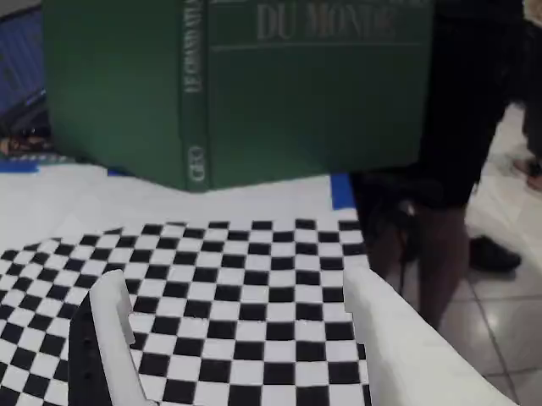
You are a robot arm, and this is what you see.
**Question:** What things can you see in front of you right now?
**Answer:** I can see a large book, a checkered surface, my gripper's pale fingers, a tiled floor and people's legs.

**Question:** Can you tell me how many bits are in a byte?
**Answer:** Eight bits

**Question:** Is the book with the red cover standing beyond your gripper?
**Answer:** There is a book beyond my gripper, but its cover is green, not red.

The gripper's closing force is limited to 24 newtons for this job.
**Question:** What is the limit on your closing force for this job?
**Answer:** My closing force is limited to 24 newtons.

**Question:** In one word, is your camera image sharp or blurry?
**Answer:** Blurry

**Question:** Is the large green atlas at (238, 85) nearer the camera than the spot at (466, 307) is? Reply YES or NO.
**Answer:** YES

